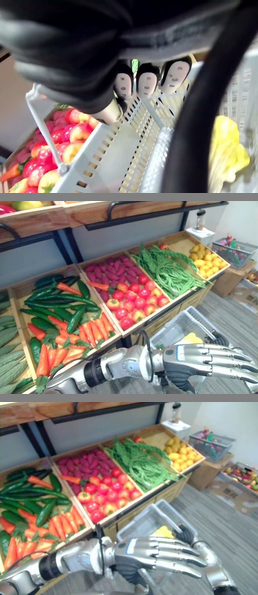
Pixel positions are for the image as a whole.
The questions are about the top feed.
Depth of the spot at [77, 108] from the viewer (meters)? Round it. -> 0.08 m
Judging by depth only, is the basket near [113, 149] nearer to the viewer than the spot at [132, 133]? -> yep
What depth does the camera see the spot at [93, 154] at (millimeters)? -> 201 mm
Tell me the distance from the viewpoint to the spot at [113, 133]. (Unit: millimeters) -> 248 mm
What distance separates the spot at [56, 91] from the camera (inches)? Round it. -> 3 in
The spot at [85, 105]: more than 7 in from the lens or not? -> nope
